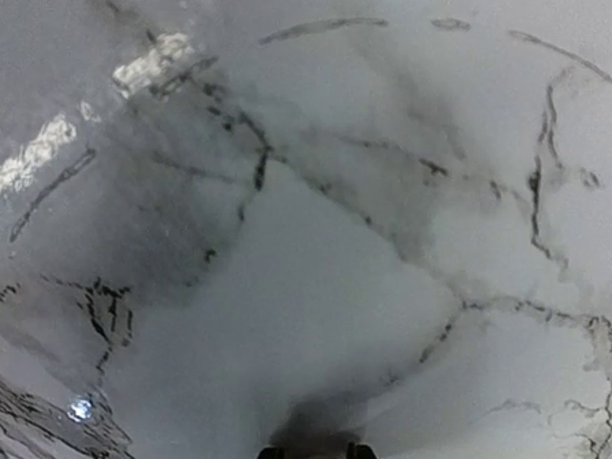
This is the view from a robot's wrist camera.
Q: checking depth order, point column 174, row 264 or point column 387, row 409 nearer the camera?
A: point column 174, row 264
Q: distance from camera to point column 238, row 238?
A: approx. 6.5 cm
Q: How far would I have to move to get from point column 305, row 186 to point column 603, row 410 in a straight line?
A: approx. 9.8 cm
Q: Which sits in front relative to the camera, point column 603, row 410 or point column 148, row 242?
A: point column 148, row 242
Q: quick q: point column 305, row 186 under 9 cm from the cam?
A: yes
